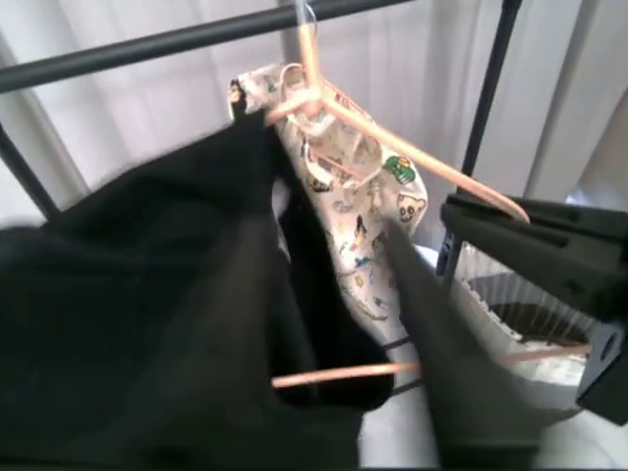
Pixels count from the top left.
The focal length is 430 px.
Which is further into the scene, the point at (442, 80) or the point at (580, 107)?
a) the point at (580, 107)
b) the point at (442, 80)
Answer:
a
Of the two, the point at (539, 105) and the point at (389, 75), which one is farther back?
a) the point at (389, 75)
b) the point at (539, 105)
Answer:
b
1800 millimetres — is the point at (535, 49) closer than that to the camera?
a) Yes
b) No
Answer:
a
Judging from the image, how far is the point at (588, 29) from the point at (389, 75)?
a) 135 millimetres
b) 566 millimetres
c) 276 millimetres
Answer:
b
